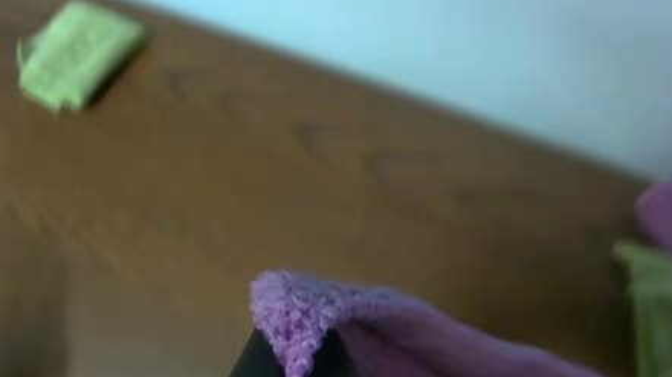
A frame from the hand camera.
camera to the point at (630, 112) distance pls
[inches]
Approximately 20.5 in.
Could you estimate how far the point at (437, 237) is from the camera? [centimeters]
Approximately 53.2 cm.
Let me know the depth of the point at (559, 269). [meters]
Approximately 0.515 m.
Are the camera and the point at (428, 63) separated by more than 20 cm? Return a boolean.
True
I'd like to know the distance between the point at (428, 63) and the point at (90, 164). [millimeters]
Approximately 426 mm.
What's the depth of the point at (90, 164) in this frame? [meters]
Approximately 0.580 m.
